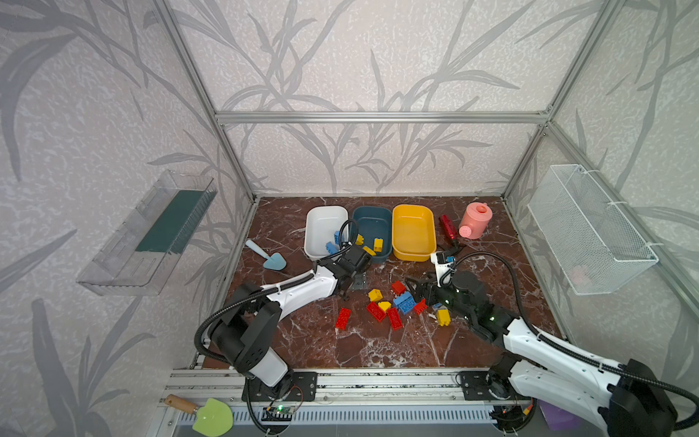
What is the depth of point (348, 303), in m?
0.909
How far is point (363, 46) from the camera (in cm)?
81.0
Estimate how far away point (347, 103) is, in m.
0.943
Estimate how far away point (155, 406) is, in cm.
71.7
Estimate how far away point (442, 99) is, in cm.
93.8
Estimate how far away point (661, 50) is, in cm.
62.0
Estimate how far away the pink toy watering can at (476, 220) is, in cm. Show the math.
Physical span ≈ 9.9 cm
Edge pixels: (463, 216), (488, 224)
Span in pixels = √((488 − 463)² + (224 − 216)²) = 26 px
Focal length ≈ 270 px
Depth = focal length × physical span ÷ span in pixels = 270 × 9.9 ÷ 26 = 102.8 cm
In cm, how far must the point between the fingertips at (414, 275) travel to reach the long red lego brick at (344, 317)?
26.9
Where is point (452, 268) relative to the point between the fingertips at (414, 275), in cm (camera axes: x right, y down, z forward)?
7.8, -4.1, -11.4
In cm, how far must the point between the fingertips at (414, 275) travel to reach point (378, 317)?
18.8
